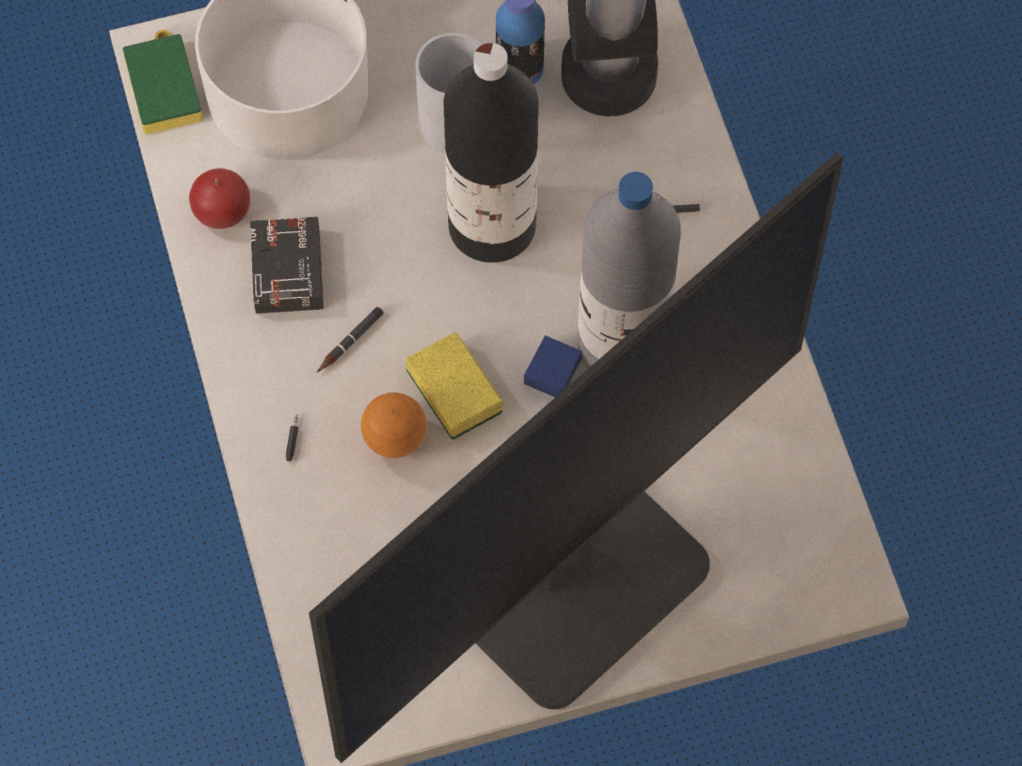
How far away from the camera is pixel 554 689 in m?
2.517

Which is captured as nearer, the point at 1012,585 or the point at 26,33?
the point at 1012,585

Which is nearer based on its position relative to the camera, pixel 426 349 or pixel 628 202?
pixel 628 202

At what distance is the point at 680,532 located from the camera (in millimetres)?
2584

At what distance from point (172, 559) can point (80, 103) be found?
0.664 m

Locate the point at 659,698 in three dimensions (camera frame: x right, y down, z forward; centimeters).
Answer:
(17.7, 37.5, 326.1)

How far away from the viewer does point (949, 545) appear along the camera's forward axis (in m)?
3.345

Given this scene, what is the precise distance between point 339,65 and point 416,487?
476 millimetres

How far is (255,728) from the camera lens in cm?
324.4

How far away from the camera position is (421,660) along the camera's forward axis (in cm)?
236.4

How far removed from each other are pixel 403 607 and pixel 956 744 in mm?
1212

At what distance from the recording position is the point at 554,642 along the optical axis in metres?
2.537

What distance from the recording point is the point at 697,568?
256.8 cm

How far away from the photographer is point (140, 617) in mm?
3303

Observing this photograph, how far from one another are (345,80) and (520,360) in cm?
36.3

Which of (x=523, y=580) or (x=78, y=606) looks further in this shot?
(x=78, y=606)

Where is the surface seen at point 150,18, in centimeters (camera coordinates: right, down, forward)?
(-48.3, -48.8, 366.9)
